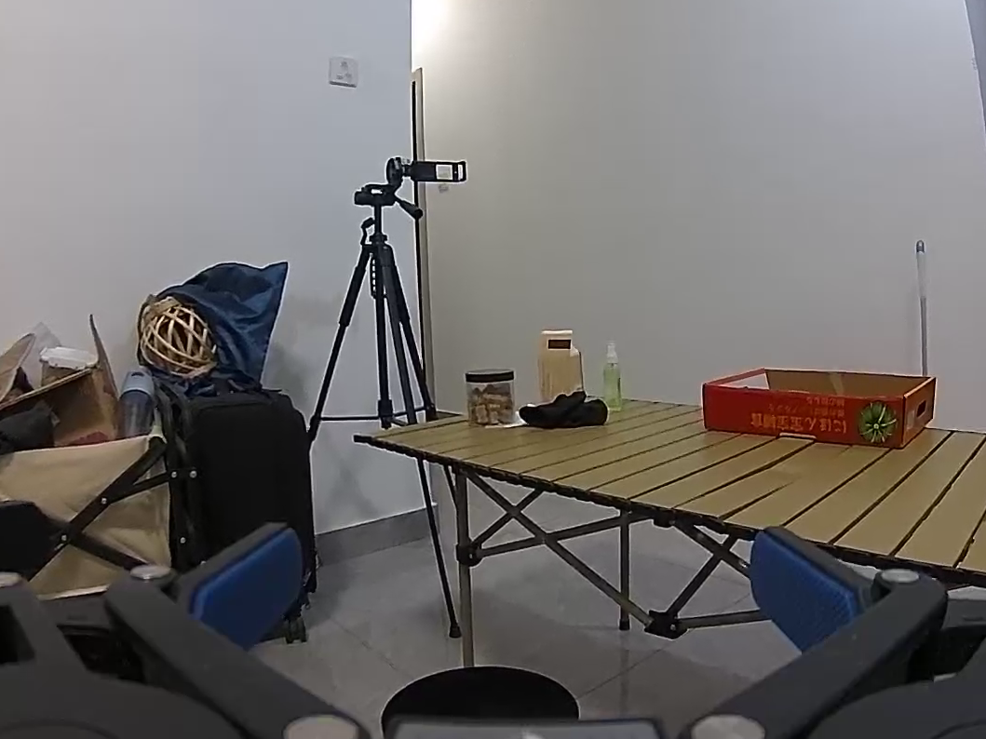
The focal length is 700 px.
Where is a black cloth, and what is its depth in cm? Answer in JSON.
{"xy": [563, 410], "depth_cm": 115.8}
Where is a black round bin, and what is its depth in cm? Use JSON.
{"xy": [480, 698], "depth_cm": 78.8}
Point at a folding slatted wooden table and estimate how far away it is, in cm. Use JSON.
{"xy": [851, 489], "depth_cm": 70.0}
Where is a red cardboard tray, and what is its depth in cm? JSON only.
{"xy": [820, 406], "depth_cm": 92.7}
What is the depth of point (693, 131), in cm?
246.0
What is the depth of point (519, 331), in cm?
333.0
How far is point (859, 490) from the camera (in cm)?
69.8
